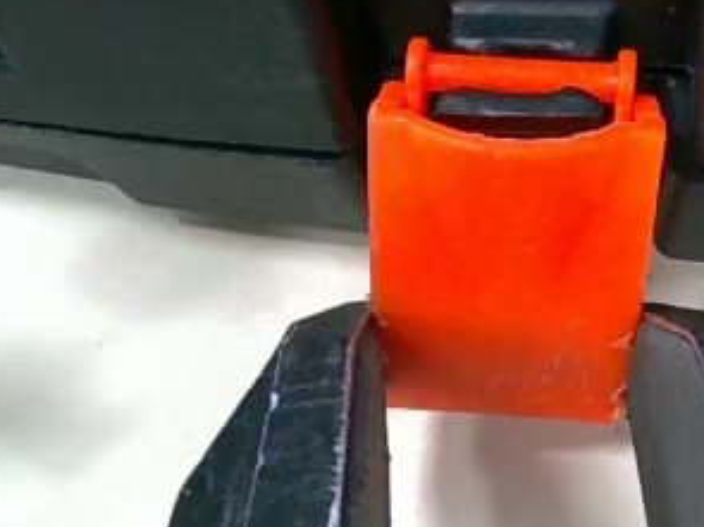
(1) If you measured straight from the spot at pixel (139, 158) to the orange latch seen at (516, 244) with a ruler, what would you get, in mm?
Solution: Roughly 51 millimeters in a straight line.
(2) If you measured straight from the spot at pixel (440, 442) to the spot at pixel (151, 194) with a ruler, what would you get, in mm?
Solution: Roughly 52 millimeters in a straight line.
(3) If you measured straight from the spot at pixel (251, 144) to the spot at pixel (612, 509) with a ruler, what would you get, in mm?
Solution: Roughly 62 millimeters in a straight line.
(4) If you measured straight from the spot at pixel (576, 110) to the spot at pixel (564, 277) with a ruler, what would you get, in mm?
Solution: Roughly 17 millimeters in a straight line.
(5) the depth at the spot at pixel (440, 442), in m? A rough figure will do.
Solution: Its depth is about 0.12 meters.
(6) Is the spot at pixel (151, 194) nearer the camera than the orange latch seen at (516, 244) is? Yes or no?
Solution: No
